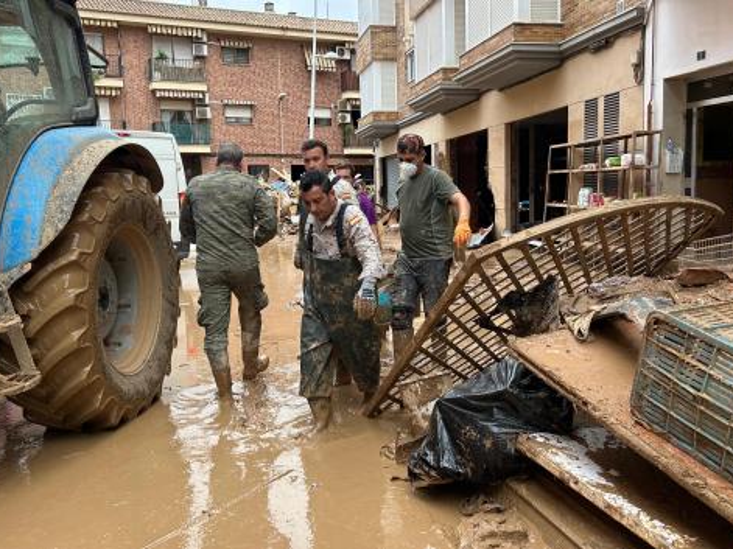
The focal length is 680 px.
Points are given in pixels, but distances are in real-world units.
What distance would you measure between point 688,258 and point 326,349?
3444 mm

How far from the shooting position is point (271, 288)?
10.2m

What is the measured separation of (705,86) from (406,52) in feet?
42.7

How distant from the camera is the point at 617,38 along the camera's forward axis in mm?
9722

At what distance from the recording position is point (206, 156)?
3239 cm

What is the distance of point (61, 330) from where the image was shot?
3.23 meters

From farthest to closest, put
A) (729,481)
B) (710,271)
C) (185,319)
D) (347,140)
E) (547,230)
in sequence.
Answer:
(347,140) → (185,319) → (710,271) → (547,230) → (729,481)

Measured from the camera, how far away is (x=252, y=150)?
3364 cm

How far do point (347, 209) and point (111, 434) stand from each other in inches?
73.2

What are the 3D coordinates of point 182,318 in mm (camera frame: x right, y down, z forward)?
(-2102, 500, 7926)

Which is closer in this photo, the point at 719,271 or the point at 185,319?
the point at 719,271

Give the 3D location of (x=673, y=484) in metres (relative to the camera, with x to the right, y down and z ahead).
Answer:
(1.19, 0.82, 2.62)

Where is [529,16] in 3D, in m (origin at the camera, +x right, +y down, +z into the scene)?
(2.69, -4.25, 11.19)

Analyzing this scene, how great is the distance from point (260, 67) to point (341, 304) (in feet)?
103

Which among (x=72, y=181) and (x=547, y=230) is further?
(x=72, y=181)

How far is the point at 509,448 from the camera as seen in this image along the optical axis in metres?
2.83

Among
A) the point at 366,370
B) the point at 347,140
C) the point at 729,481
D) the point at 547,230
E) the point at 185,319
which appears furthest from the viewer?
the point at 347,140

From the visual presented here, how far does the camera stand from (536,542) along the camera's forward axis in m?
2.62

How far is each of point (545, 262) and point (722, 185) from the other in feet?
21.5

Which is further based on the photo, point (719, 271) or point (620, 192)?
point (620, 192)

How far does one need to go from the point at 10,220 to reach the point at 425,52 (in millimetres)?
14835

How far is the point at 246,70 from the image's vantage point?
33.1 m

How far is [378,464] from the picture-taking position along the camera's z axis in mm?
3539
